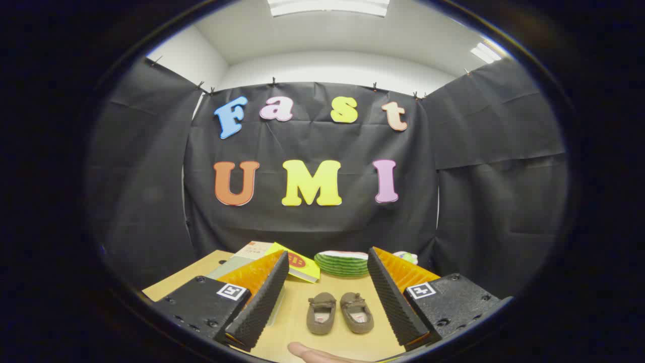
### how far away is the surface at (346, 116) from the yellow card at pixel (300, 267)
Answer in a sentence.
The direct distance between the yellow card at pixel (300, 267) and the surface at (346, 116) works out to 1.069 m.

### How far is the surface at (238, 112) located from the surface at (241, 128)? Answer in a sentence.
In the real scene, the surface at (238, 112) and the surface at (241, 128) are separated by 0.171 m, point to point.

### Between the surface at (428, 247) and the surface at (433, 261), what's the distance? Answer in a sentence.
The distance separating the surface at (428, 247) and the surface at (433, 261) is roughly 0.155 m.

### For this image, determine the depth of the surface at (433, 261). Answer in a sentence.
The camera's distance to the surface at (433, 261) comes out to 0.870 m.

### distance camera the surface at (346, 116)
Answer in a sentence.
Along the camera's viewing axis, the surface at (346, 116) is 1.021 m out.

